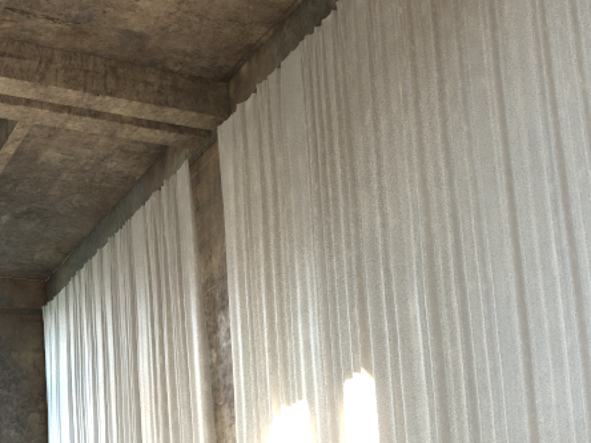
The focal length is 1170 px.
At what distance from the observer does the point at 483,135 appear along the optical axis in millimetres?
11078

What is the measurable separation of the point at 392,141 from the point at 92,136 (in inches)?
280

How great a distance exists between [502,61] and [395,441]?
12.5ft

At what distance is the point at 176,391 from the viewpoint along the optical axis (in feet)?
57.0

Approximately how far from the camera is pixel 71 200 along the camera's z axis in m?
20.7

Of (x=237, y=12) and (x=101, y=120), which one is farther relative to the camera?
(x=101, y=120)

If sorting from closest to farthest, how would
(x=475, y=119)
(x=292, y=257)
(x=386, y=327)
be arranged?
(x=475, y=119) < (x=386, y=327) < (x=292, y=257)

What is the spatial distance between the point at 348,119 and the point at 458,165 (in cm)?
240

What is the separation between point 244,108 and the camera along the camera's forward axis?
52.6ft

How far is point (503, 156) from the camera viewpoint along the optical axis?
1070cm

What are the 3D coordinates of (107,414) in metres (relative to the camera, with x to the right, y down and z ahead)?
(-3.22, 3.27, 20.00)

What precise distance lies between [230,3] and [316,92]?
1814 millimetres

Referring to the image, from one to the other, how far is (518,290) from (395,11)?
383 centimetres

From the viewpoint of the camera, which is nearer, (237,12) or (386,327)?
(386,327)

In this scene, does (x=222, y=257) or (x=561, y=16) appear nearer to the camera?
(x=561, y=16)

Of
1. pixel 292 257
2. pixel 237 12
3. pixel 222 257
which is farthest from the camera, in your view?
pixel 222 257

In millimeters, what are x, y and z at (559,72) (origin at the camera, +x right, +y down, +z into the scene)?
(2248, -1249, 10229)

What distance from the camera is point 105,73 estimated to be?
53.2 feet

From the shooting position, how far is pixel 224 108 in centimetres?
1689

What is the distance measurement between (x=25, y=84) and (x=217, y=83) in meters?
2.66

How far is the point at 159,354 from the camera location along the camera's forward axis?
17925 millimetres

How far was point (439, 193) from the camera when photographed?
11.6 meters

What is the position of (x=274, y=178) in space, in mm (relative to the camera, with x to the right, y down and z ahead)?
(-246, -504, 15021)
